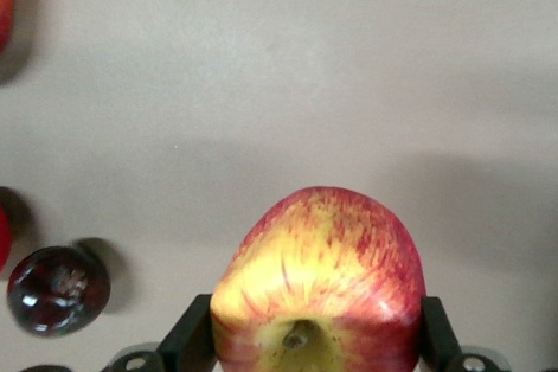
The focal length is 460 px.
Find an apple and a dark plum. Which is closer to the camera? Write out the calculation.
Apple: at (318, 308), depth ~ 12.9 cm
Dark plum: at (57, 289), depth ~ 29.5 cm
Comparison: 12.9 < 29.5
Answer: apple
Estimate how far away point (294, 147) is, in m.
0.31
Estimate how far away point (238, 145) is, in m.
0.31
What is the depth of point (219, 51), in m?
0.30
